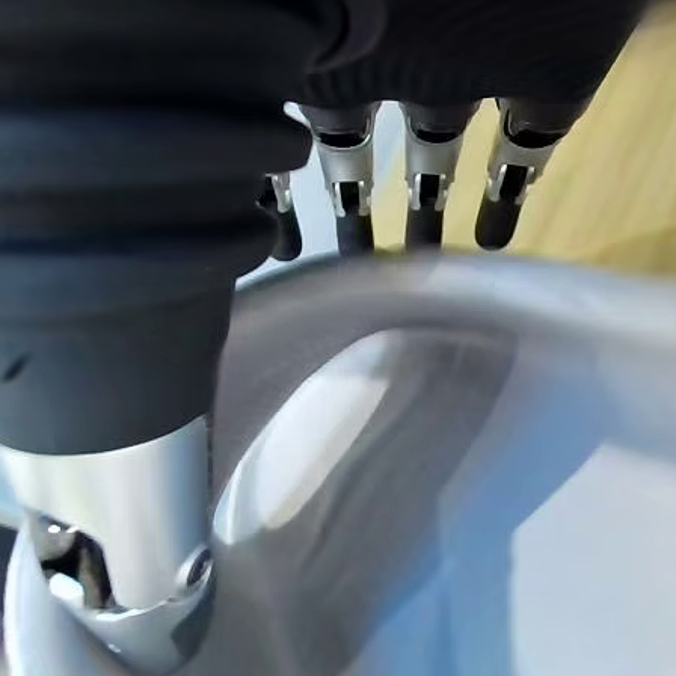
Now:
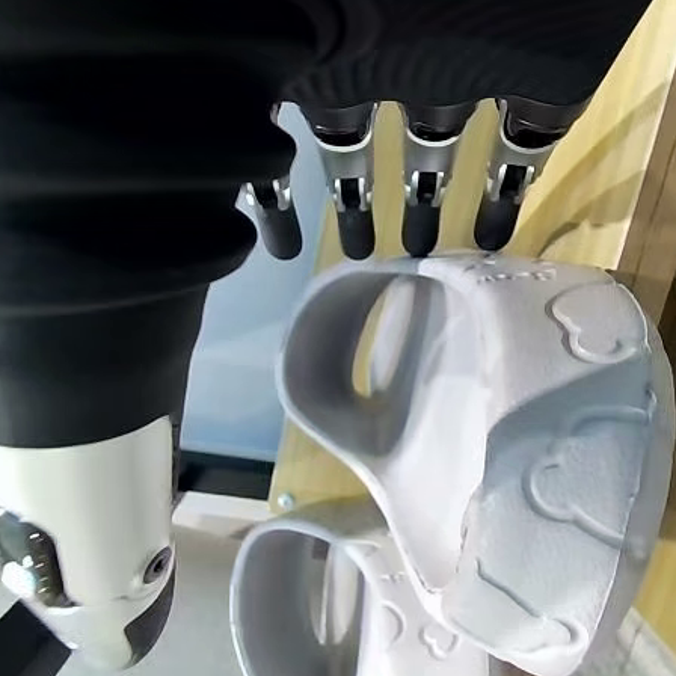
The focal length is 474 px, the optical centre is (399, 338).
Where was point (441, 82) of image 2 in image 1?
on the gripper
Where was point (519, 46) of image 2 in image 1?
on the gripper
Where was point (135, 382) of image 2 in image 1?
on the gripper
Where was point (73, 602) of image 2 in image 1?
on the gripper
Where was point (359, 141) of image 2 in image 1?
on the gripper
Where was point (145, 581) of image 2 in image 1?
on the gripper
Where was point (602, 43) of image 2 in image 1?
on the gripper
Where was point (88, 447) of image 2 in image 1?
on the gripper
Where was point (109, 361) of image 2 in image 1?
on the gripper
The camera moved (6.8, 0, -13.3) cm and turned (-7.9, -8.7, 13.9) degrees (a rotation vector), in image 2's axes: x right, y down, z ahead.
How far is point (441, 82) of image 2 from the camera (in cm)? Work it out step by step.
Same point in image 1: it moves with the camera, so can't triangulate
Depth ~ 7.2 cm
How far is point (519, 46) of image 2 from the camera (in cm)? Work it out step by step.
Same point in image 1: it moves with the camera, so can't triangulate
Depth ~ 6.5 cm
